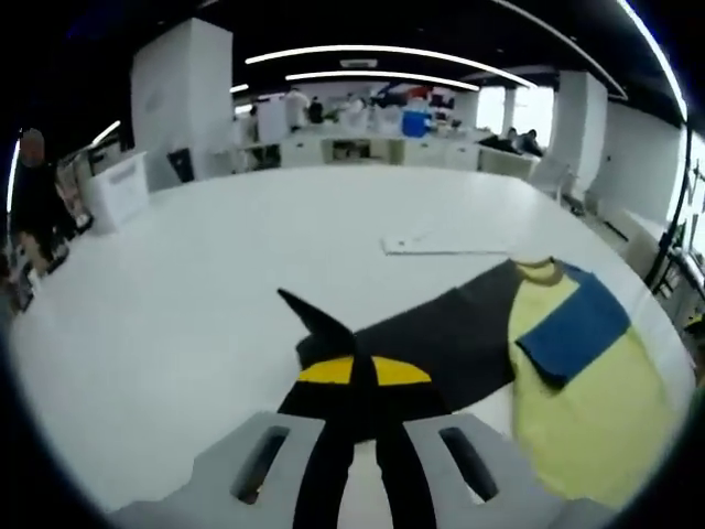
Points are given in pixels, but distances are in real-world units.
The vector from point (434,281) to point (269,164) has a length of 3146 mm.
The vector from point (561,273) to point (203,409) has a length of 547 mm.
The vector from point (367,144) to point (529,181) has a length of 3162 mm.
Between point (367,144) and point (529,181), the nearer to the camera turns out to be point (529,181).
